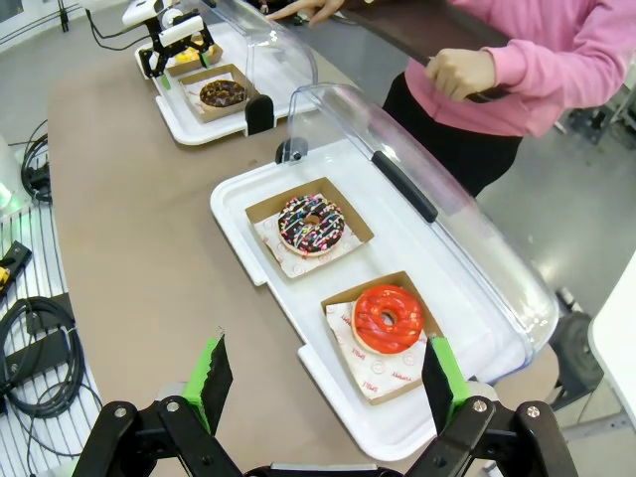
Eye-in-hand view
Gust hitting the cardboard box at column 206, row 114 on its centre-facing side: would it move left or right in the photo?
left
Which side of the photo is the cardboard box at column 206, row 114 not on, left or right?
right
